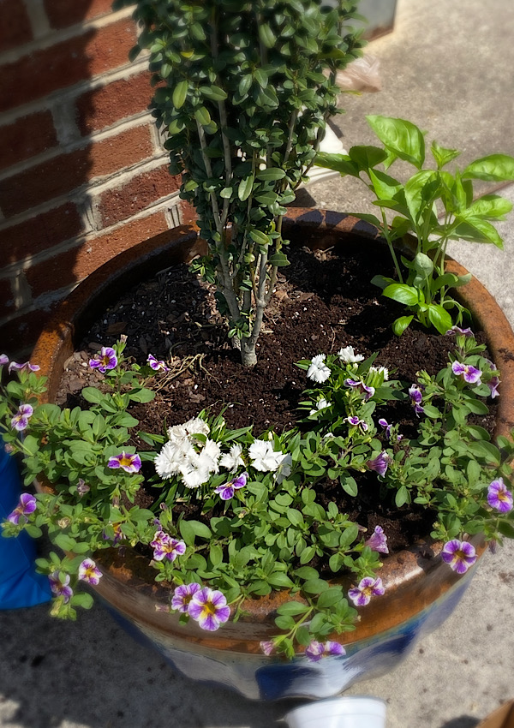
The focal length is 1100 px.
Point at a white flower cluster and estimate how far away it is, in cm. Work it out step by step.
Location: (211, 455)
Opposite edges: (159, 453), (291, 462)
Apparent size = √((291 − 159)² + (462 − 453)²) = 132 px
Physical size ≈ 12.6 cm
Distance from the camera = focal length × physical size / apparent size = 1100 × 12.6 / 132 = 105.0 cm
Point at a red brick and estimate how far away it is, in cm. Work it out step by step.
Location: (92, 255)
Opposite edges: (30, 284), (164, 217)
Apparent size = √((164 − 30)² + (284 − 217)²) = 150 px
Physical size ≈ 18.5 cm
Distance from the camera = focal length × physical size / apparent size = 1100 × 18.5 / 150 = 135.7 cm
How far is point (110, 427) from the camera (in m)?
1.06
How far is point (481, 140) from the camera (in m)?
1.76
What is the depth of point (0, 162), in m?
1.19
